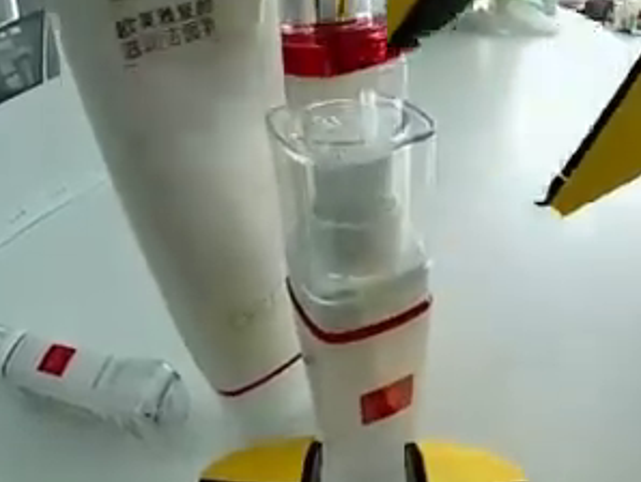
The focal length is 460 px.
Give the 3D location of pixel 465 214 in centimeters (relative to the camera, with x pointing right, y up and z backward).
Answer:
(8.5, 1.6, -25.8)

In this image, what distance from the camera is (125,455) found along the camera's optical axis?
15.0 centimetres

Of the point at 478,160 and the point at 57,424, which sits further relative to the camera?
the point at 478,160

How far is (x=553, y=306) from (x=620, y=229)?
0.300 ft

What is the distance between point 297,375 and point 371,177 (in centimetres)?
10.0

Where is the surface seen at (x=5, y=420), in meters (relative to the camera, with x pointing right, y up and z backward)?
(-0.148, -0.082, -0.161)

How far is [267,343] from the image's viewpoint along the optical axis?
135 millimetres

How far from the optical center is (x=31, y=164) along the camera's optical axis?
40.3 centimetres

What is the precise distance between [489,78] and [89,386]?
0.49 metres

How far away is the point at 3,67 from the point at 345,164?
2.18 m

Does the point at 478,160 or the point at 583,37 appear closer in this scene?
the point at 478,160

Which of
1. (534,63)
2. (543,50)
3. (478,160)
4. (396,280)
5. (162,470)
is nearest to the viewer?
(396,280)

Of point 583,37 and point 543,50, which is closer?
point 543,50

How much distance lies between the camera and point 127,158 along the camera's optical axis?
9.3 cm

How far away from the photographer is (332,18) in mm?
113

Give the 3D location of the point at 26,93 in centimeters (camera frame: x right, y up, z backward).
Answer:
(-57.2, 27.7, -71.0)

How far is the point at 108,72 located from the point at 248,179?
4.2 cm

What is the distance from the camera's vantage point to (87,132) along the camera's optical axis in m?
0.45

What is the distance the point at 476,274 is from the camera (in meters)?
0.21

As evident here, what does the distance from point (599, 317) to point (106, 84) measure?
21.1 cm

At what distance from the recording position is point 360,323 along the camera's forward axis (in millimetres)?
88

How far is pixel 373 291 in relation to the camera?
0.274 ft

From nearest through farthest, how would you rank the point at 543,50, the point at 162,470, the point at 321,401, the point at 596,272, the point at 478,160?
the point at 321,401 < the point at 162,470 < the point at 596,272 < the point at 478,160 < the point at 543,50
